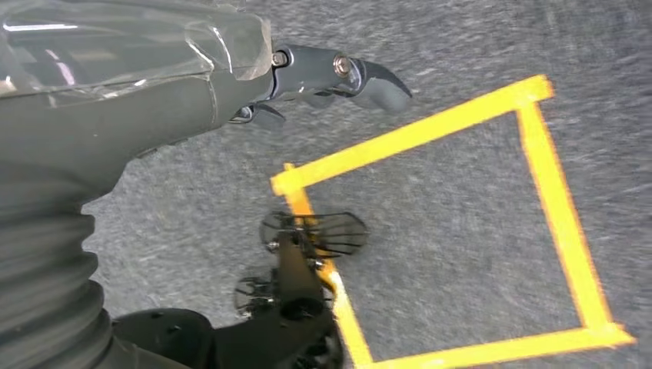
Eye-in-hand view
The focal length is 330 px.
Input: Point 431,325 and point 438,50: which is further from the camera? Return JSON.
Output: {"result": "point 431,325"}
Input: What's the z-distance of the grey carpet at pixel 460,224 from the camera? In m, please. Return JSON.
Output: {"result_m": 0.205}
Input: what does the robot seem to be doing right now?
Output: hard to tell, maybe moving over a marked floor area
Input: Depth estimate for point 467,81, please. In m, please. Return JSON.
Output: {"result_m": 0.191}
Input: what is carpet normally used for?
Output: it's used to cover a floor and make it softer and quieter to walk on.
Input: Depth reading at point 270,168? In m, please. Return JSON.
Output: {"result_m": 0.215}
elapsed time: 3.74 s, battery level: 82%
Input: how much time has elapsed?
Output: 3.74 s
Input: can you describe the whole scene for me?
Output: the view looks down at a grey carpet with a four-sided outline made of yellow tape, and nothing is lying inside it. a dark grey robot arm with a ribbed section and finger-like parts comes in from the left. below it is a black mechanical part with rounded, cage-like pieces that overlaps the left side of the tape.
